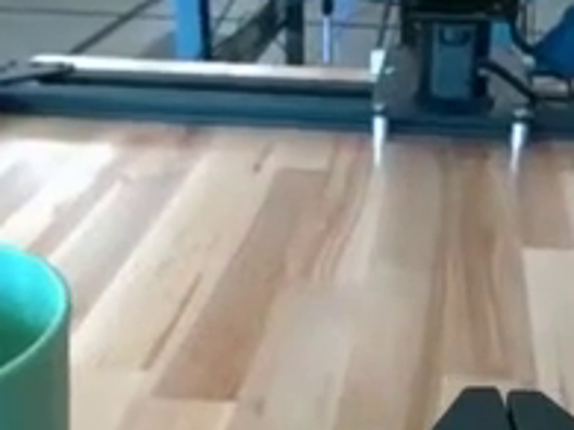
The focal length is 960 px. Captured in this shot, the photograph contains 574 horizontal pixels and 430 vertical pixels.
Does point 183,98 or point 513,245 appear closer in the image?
point 513,245

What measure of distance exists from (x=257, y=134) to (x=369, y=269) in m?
0.260

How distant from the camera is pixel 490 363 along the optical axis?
17.89 inches

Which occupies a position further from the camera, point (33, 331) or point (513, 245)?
point (513, 245)

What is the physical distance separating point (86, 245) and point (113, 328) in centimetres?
10.9

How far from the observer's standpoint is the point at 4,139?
0.782m

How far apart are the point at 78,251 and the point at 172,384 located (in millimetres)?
164

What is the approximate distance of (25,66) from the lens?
884 millimetres

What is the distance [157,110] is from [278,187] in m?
0.188

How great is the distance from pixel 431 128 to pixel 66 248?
318 millimetres

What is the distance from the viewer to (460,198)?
0.652 m

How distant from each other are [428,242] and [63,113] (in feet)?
1.258

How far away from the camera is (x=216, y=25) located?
2094 millimetres

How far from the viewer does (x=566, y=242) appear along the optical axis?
58.1 centimetres

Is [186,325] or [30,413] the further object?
[186,325]

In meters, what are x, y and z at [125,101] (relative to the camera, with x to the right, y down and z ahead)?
(-0.131, -0.093, 0.830)

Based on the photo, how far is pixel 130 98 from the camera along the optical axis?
2.732ft

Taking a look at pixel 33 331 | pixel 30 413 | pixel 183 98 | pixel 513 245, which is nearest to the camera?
pixel 30 413

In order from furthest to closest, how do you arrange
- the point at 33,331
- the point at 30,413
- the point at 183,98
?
the point at 183,98, the point at 33,331, the point at 30,413

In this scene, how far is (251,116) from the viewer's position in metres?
0.812

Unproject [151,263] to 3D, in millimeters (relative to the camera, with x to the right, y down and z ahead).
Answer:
(-76, 29, 568)

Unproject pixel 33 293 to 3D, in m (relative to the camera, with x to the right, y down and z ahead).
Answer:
(-0.067, 0.021, 0.268)

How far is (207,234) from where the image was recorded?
60.7 cm
